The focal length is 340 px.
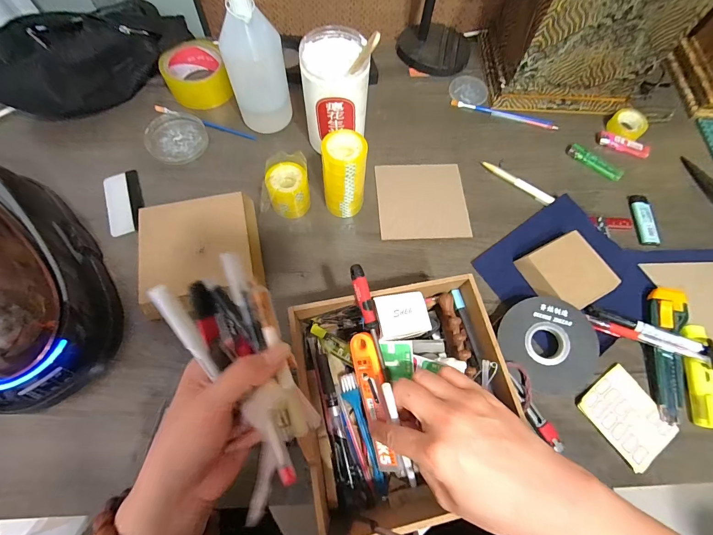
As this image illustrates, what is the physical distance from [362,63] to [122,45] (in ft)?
1.244

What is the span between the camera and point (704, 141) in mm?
542

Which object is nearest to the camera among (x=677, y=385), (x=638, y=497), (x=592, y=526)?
(x=592, y=526)

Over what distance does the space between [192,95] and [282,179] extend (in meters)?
0.232

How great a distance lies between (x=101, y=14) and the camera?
0.530 m

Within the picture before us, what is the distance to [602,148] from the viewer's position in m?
0.525

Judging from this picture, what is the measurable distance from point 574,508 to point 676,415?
269 mm

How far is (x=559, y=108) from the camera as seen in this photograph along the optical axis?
0.556m

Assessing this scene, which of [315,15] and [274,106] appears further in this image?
[315,15]

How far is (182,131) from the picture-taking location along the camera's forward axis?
50.7cm

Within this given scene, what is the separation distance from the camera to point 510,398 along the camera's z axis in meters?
0.291

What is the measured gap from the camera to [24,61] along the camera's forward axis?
1.631 feet

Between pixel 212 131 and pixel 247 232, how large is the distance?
208mm

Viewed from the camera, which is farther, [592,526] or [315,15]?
[315,15]

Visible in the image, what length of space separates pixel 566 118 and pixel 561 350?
15.72 inches

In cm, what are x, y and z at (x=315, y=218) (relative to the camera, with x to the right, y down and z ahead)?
(-5.7, -6.8, 46.4)

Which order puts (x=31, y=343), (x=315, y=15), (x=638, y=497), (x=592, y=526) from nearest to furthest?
(x=592, y=526) → (x=31, y=343) → (x=315, y=15) → (x=638, y=497)

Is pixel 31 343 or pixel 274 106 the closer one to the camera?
pixel 31 343

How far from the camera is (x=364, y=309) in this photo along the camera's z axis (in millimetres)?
309

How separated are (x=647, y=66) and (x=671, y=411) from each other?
18.72 inches

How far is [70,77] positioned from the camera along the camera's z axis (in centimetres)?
46.8

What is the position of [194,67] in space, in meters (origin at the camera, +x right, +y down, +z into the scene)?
(-0.268, -0.332, 0.557)

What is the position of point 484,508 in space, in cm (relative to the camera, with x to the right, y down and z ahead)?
(8.2, 15.4, 21.6)
